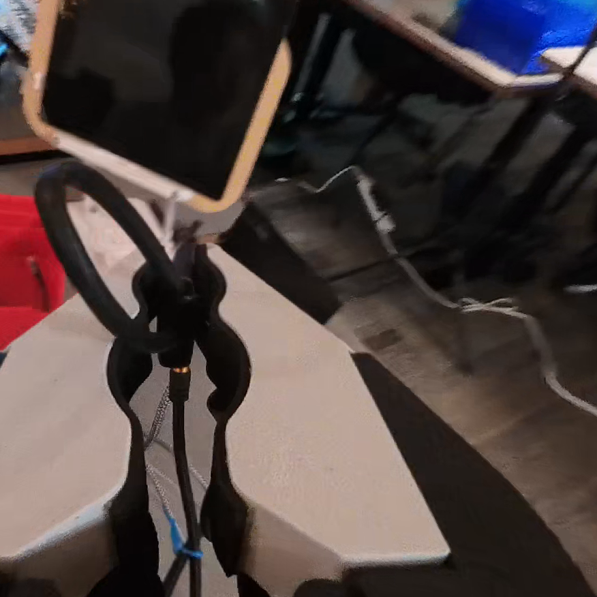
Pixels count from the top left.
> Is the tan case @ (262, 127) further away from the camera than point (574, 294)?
no
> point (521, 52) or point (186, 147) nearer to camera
point (186, 147)
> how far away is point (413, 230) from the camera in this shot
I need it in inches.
96.7 inches
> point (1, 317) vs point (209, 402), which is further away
point (209, 402)
